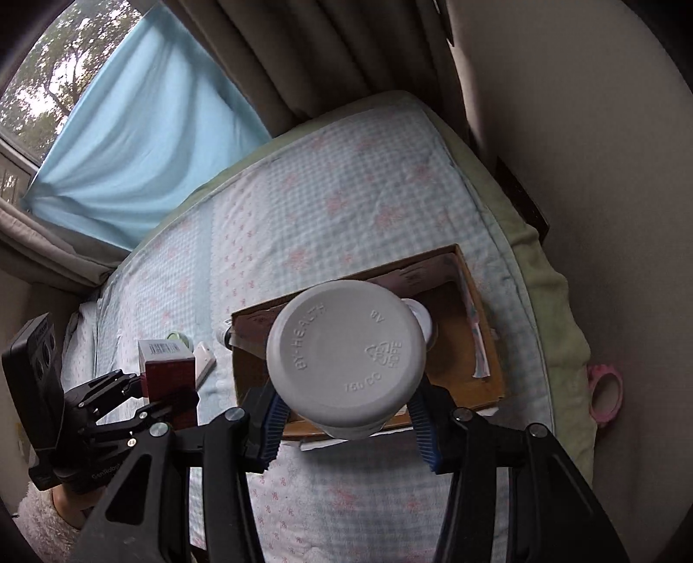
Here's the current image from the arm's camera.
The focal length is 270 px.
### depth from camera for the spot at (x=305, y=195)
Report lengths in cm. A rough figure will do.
51 cm

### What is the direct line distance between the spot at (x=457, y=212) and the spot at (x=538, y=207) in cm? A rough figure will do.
30 cm

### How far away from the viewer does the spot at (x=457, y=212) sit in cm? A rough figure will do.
38 cm

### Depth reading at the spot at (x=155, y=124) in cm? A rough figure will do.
61 cm

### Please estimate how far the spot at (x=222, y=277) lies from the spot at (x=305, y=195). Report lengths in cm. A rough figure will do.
25 cm

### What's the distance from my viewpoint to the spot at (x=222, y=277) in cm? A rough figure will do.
54 cm

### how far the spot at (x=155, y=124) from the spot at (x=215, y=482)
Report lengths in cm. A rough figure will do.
108 cm

